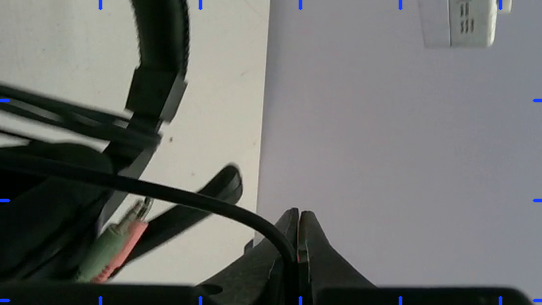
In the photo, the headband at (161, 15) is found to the left of the gripper.
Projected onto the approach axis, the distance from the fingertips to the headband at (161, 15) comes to 3.6 in.
